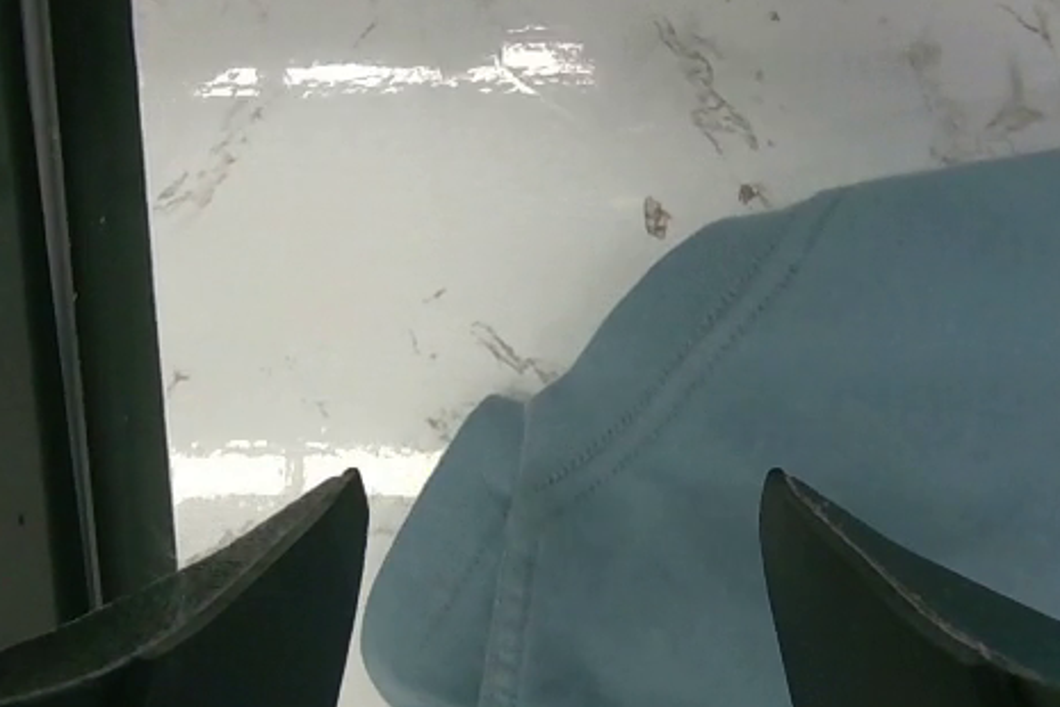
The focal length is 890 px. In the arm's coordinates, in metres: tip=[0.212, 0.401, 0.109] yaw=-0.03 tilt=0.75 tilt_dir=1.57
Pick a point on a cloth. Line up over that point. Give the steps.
Cloth: pixel (1029, 363)
Spot straight below the gripper: (573, 422)
Gap right in the picture: about 0.110 m
Gap up in the picture: about 0.016 m
Picture right, in the arm's axes = (cos(yaw), sin(yaw)) = (cos(-0.03), sin(-0.03)) = (1.000, -0.030)
Picture up, in the arm's axes = (-sin(yaw), cos(yaw)) = (0.030, 1.000)
Move = gap right * picture right + gap up * picture up = 0.110 * (1.000, -0.030) + 0.016 * (0.030, 1.000) = (0.110, 0.013) m
Goal = tip + move = (0.212, 0.401) + (0.110, 0.013) = (0.322, 0.414) m
Length of the move = sqrt(0.110^2 + 0.013^2) = 0.111 m
Lined up before moving (within 0.02 m)? 0.111 >= 0.02, so no
